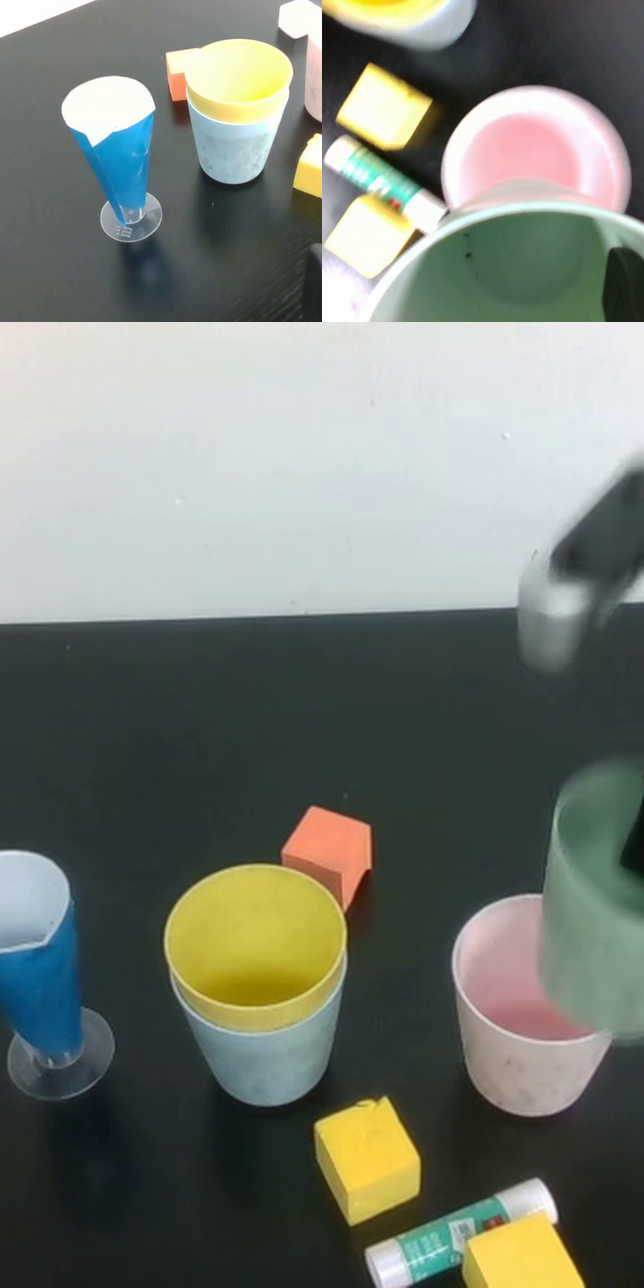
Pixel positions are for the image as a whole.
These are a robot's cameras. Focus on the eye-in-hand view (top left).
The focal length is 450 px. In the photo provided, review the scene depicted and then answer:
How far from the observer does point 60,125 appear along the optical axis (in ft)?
1.53

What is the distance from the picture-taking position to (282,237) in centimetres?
35.6

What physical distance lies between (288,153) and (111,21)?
31.2 centimetres

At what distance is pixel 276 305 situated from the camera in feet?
1.05

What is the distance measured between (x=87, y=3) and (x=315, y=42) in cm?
36.6

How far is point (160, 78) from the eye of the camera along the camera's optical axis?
0.51 meters

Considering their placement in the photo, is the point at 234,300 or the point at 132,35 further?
the point at 132,35

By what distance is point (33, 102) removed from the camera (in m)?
0.50

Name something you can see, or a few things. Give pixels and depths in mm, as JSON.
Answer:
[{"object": "yellow cup", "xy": [238, 77], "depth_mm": 370}]

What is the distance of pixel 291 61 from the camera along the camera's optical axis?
510 millimetres

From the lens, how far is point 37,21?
61.9 centimetres

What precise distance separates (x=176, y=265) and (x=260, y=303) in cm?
6.7

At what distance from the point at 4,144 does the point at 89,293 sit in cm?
19.5

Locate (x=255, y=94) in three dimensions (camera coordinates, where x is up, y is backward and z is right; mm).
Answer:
(55, -373, 78)

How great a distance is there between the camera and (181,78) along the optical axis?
45.6 cm

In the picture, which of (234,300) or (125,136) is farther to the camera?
(234,300)

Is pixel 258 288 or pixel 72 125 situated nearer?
pixel 72 125

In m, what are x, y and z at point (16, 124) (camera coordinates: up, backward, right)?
(0.038, -0.474, -0.150)
